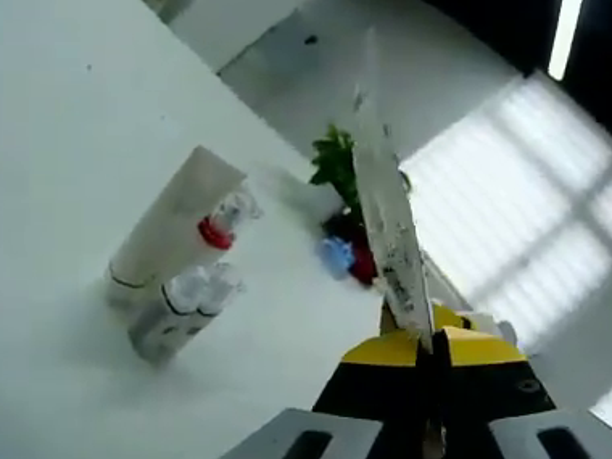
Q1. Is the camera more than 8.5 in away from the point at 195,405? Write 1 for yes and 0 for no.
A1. 1

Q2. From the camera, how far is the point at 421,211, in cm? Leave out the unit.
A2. 233.8

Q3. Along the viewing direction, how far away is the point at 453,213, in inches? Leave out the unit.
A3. 87.6

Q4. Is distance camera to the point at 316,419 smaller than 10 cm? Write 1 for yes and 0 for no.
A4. 1

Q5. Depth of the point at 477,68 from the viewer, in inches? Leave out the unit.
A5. 91.1

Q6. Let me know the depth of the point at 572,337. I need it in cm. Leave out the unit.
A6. 166.3

